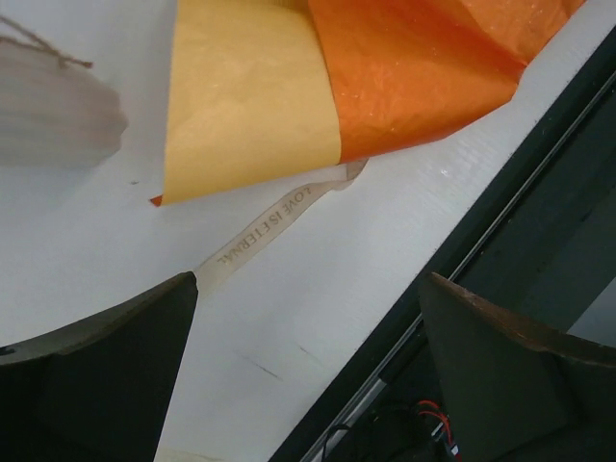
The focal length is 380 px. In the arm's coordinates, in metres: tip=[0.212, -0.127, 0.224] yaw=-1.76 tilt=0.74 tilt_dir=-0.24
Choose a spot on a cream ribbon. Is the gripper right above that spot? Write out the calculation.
Cream ribbon: pixel (279, 217)
Where the gripper would land: (296, 223)
Gap right in the image ~ -0.015 m
Gap up in the image ~ 0.006 m
Image right, in the arm's axes = (cos(yaw), sin(yaw)) = (cos(-1.76), sin(-1.76)) = (-0.188, -0.982)
Image up, in the arm's axes = (-sin(yaw), cos(yaw)) = (0.982, -0.188)
Move = gap right * image right + gap up * image up = -0.015 * (-0.188, -0.982) + 0.006 * (0.982, -0.188) = (0.009, 0.014) m
Goal = tip + move = (0.212, -0.127) + (0.009, 0.014) = (0.221, -0.113) m
Length of the move = sqrt(0.009**2 + 0.014**2) = 0.017 m
Lined up (within 0.02 m)? 0.017 < 0.02, so yes
